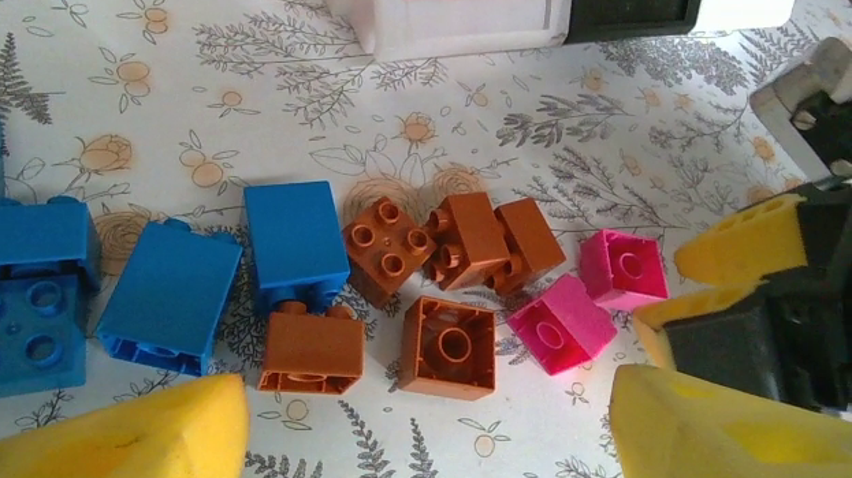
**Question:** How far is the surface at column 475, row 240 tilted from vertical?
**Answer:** Around 89 deg.

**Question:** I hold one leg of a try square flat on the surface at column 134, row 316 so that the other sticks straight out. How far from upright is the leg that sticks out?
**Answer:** Around 0 deg.

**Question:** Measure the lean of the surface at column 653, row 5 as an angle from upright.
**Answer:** Around 41 deg.

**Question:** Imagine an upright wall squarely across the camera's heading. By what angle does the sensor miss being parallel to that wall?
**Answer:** Around 57 deg.

